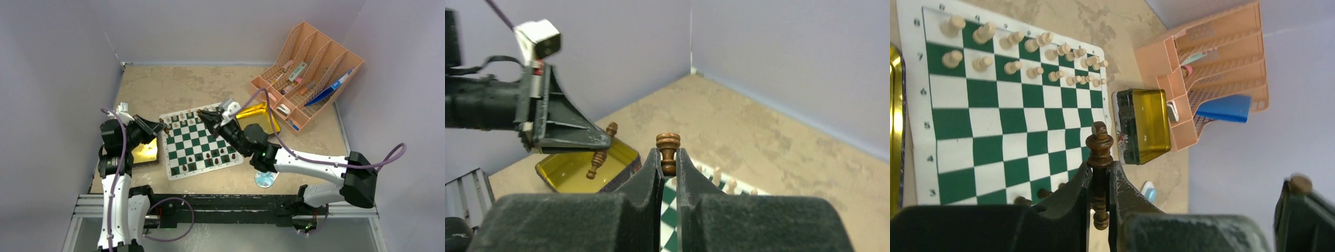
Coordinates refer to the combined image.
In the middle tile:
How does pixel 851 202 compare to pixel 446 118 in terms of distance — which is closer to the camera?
pixel 446 118

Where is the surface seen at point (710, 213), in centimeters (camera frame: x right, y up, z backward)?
(0.6, -1.2, -3.2)

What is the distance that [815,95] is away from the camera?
0.59m

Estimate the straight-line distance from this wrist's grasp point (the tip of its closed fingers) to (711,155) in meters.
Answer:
0.42

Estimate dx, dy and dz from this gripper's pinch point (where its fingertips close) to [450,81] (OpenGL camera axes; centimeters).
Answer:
(-22.3, 6.4, -7.9)

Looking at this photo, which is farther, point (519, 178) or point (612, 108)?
point (612, 108)

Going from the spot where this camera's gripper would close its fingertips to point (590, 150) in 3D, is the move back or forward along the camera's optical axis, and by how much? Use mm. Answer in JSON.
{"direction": "forward", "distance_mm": 138}

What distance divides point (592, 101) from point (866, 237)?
70.5cm

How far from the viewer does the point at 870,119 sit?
0.52 m

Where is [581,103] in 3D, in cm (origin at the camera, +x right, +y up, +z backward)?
(-26.2, 7.6, -66.2)

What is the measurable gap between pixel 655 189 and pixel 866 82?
24.12 inches

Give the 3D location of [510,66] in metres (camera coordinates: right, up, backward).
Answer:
(-0.359, 0.141, -0.501)

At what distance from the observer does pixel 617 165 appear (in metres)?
0.54

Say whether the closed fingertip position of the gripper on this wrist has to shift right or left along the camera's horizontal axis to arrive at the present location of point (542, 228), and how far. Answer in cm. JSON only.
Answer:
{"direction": "left", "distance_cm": 1.6}

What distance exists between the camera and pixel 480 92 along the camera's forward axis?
9.31 inches

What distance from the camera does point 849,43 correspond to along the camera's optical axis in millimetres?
486

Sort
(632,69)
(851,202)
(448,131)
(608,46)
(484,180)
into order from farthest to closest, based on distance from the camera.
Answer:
1. (632,69)
2. (608,46)
3. (484,180)
4. (448,131)
5. (851,202)

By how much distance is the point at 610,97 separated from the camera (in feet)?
2.35

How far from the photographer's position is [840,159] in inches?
20.87

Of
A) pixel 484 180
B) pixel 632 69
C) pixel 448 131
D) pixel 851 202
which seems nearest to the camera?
pixel 851 202

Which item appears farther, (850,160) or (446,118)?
(850,160)

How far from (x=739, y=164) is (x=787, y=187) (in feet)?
0.36

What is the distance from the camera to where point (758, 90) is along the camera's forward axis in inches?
28.28

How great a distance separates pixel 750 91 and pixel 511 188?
2.323 feet

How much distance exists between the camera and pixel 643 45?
71.1 centimetres

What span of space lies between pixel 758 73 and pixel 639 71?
14.71 inches

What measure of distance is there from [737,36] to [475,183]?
31.18 inches
